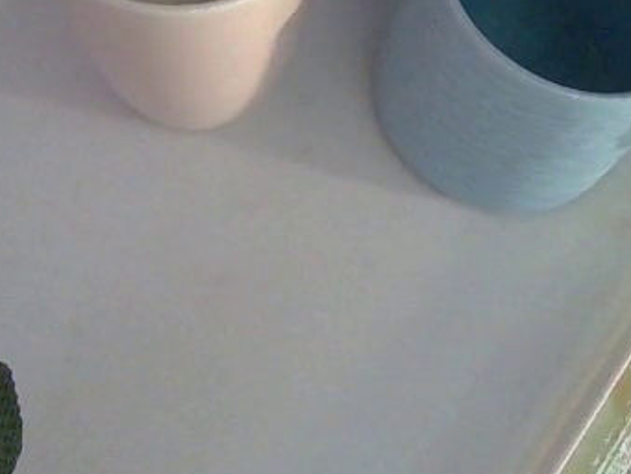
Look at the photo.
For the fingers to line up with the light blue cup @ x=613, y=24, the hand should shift 9 cm right.
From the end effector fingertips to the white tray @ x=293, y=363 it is 16 cm.
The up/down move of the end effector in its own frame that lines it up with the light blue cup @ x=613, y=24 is 3 cm down.
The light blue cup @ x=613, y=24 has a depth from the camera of 28 cm.
